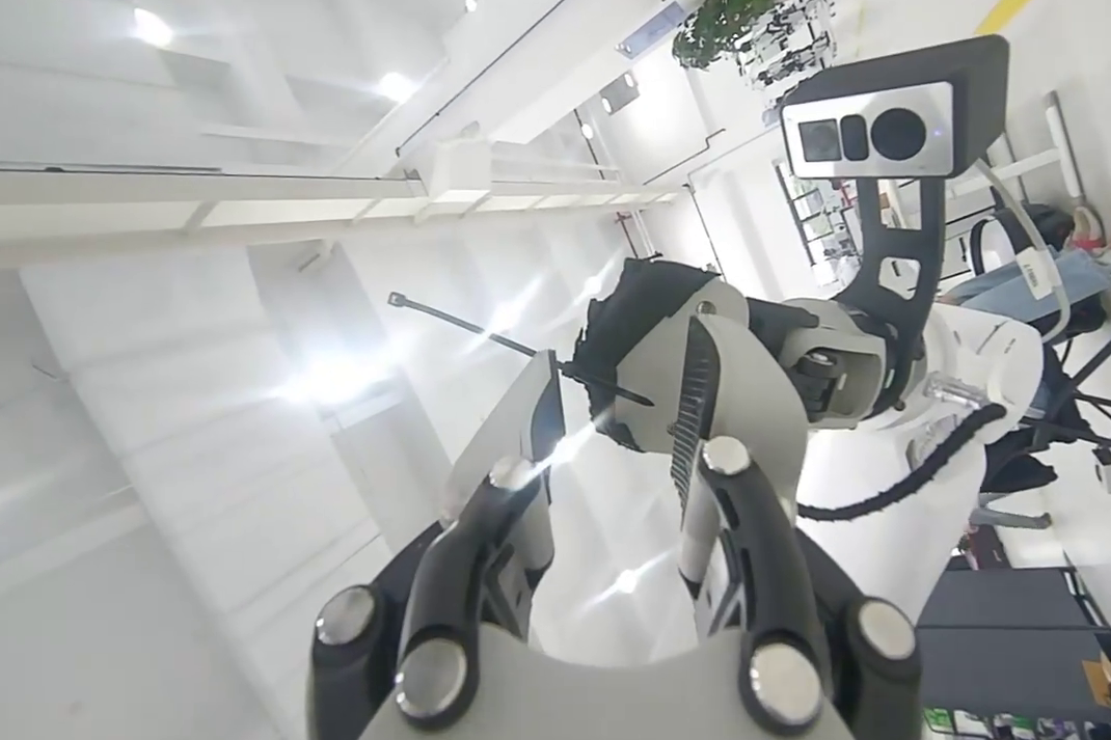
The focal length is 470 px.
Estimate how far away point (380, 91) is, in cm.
474.2
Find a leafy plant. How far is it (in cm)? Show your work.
Location: (741, 0)
Opposite edges: (703, 2), (741, 37)
Apparent size = √((741 − 703)² + (37 − 2)²) = 52 px
True size ≈ 55.3 cm
Depth = focal length × true size / apparent size = 470 × 55.3 / 52 = 499.8 cm
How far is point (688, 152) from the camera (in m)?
7.177
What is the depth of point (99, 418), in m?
3.197
